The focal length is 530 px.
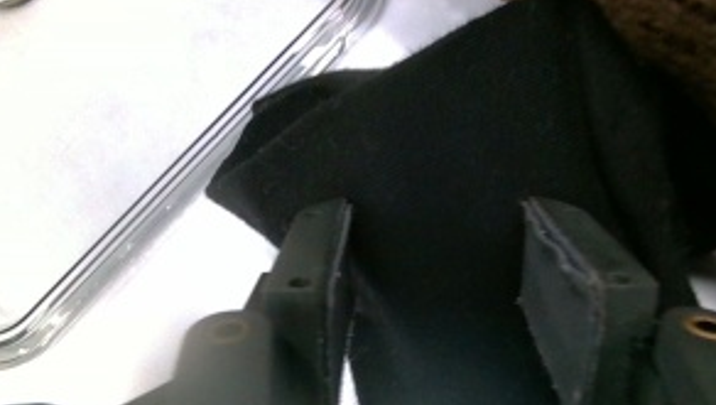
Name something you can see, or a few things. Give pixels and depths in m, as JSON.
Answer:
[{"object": "black cloth", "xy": [486, 146], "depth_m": 0.095}]

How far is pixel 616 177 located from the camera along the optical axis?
3.67 inches

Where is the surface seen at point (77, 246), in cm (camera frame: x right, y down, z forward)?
(-9.8, 1.5, 19.2)

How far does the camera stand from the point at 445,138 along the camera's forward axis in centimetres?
9.6

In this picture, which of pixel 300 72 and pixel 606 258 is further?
pixel 300 72

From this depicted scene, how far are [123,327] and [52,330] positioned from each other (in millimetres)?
27

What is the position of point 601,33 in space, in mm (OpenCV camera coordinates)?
(44, -30, 92)

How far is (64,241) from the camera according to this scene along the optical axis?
0.194 meters

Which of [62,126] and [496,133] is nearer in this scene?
[496,133]

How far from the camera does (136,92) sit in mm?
204

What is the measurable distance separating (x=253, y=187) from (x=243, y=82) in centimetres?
9.0

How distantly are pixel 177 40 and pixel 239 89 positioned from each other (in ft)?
0.120

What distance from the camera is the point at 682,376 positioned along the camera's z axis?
5.8cm

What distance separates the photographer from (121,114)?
20.3 centimetres

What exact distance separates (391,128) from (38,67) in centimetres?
18.8

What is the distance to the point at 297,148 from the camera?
105 millimetres

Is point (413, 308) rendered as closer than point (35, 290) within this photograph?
Yes

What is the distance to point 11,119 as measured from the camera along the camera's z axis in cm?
21.9
